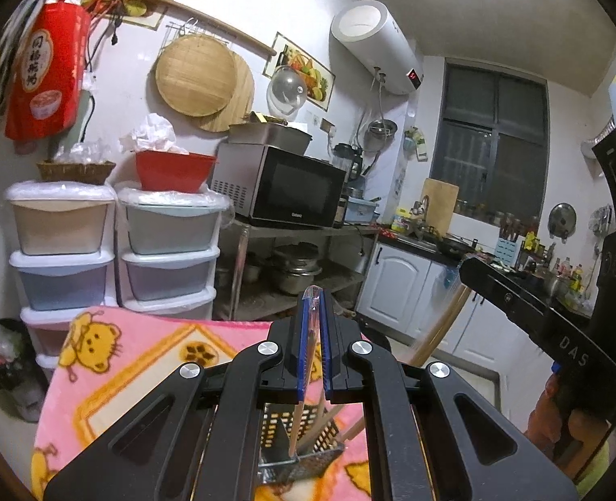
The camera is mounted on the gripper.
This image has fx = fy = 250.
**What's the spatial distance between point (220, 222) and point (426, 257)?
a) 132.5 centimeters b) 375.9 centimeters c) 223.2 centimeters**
a)

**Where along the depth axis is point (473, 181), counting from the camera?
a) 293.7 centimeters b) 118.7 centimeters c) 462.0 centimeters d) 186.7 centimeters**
d)

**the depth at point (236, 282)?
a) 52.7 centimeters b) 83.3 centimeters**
b)

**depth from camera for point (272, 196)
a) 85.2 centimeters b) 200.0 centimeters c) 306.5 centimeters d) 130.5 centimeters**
a)

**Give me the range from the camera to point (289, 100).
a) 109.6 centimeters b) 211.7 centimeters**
a)

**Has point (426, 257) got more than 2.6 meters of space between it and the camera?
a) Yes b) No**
b)

